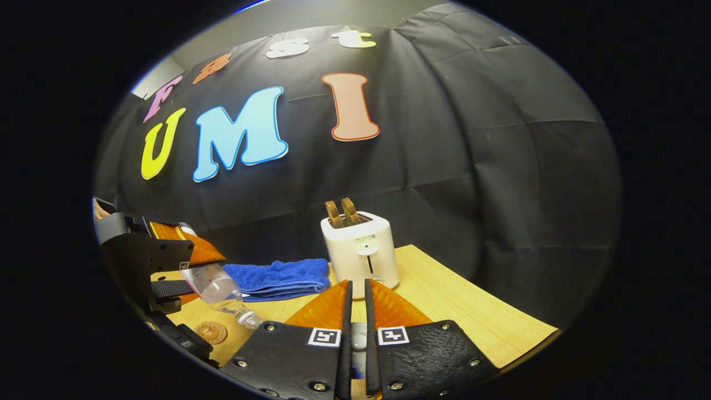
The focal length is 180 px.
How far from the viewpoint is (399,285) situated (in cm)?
32.5

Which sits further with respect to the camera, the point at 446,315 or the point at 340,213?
the point at 340,213

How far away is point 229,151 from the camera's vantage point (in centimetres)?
41.4

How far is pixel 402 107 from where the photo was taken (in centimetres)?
53.7

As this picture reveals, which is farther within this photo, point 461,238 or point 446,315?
point 461,238

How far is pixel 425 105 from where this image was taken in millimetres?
493

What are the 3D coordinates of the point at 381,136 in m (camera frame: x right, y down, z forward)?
(0.085, -0.253, 0.536)

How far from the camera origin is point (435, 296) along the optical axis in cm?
25.4

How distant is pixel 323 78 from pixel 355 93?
0.435 feet

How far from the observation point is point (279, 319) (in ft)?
0.797

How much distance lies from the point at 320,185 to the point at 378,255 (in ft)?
0.984

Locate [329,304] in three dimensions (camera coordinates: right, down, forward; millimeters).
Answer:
(-18, 75, 99)

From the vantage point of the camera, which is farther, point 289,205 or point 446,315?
point 289,205

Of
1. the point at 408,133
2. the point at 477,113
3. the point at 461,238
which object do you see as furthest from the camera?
the point at 408,133

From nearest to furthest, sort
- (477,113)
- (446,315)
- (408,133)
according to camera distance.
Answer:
1. (446,315)
2. (477,113)
3. (408,133)

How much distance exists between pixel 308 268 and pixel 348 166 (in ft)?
1.142

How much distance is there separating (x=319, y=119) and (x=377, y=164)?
0.796 ft

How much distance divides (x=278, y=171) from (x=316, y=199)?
14.5 cm

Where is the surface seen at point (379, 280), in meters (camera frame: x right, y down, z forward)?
(0.043, 0.156, 0.291)

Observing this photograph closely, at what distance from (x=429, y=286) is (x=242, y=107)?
29.89 inches

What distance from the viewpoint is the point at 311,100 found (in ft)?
1.536

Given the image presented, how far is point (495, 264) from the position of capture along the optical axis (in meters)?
0.368

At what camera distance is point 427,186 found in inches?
20.87
